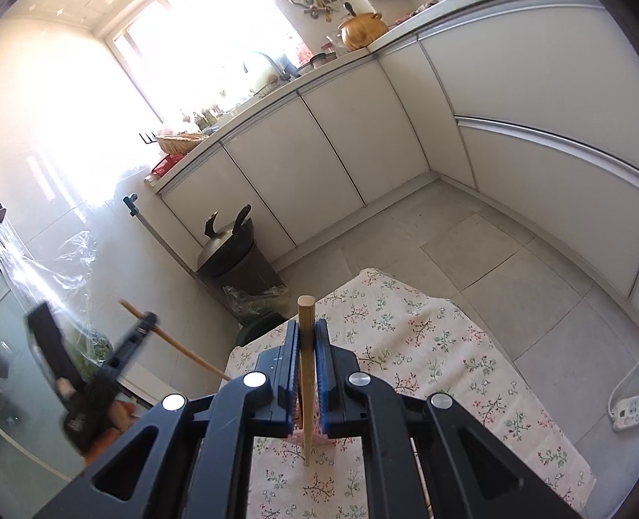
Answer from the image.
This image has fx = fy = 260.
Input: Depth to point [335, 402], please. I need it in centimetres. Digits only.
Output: 6.9
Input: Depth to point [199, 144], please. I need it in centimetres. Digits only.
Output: 97.3
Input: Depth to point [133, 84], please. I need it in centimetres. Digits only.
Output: 118.3
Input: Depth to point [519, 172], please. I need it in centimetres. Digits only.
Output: 57.1
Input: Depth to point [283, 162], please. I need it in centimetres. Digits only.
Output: 108.6
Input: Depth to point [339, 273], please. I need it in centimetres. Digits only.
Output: 113.0
